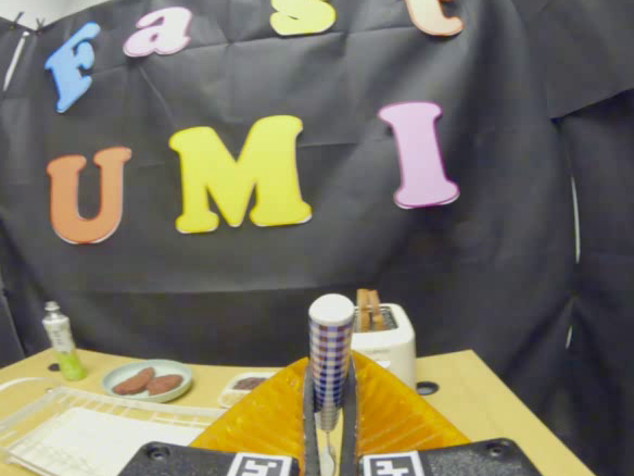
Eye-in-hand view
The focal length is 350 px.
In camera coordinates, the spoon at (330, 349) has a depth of 10.4 centimeters.
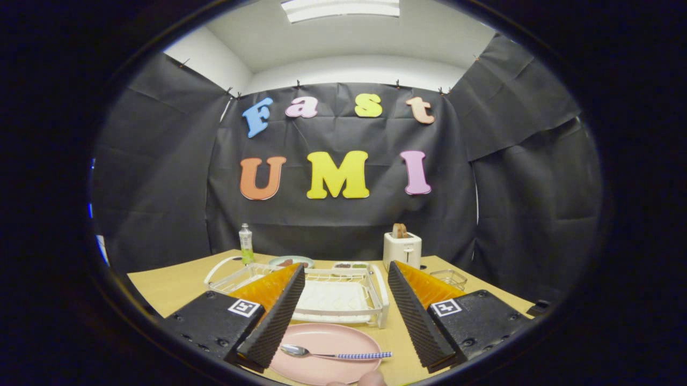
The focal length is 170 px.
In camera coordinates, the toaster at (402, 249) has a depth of 56.7 centimeters.
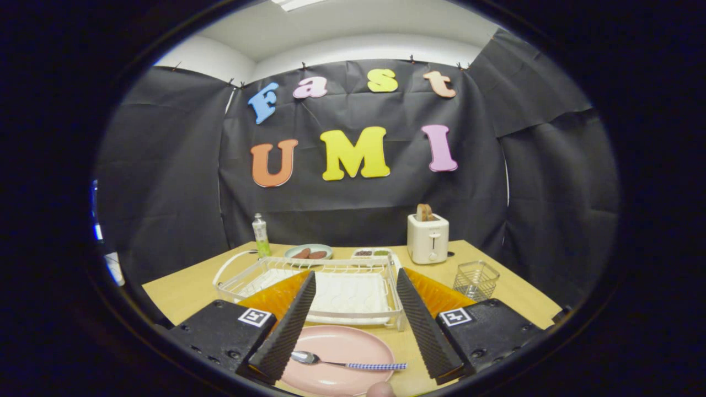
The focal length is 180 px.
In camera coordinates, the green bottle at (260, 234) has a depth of 61.6 centimeters.
